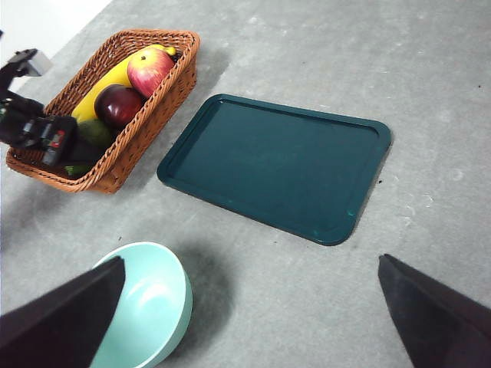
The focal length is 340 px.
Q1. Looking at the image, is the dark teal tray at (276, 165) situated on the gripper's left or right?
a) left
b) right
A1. b

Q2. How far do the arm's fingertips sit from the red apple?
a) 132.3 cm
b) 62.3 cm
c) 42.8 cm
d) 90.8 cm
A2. c

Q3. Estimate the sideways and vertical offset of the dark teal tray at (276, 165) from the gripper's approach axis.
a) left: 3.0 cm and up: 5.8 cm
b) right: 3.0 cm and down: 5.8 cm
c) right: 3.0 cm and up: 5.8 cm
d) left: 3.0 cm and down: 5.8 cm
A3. b

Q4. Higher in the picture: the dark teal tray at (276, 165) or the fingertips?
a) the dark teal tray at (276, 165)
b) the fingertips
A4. a

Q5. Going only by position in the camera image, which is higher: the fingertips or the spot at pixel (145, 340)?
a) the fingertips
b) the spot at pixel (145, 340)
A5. a

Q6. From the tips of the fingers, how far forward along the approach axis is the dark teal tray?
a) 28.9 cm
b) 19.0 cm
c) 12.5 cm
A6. a

